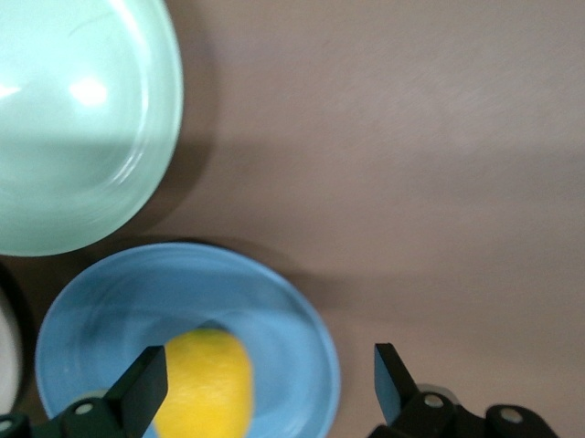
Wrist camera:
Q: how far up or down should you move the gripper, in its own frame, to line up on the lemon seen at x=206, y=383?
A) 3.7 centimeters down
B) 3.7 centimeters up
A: A) 3.7 centimeters down
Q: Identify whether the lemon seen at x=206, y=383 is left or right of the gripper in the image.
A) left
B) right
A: A) left
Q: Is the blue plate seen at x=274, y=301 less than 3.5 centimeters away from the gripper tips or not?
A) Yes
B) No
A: B) No
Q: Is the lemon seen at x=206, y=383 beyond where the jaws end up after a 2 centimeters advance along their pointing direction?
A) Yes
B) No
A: A) Yes
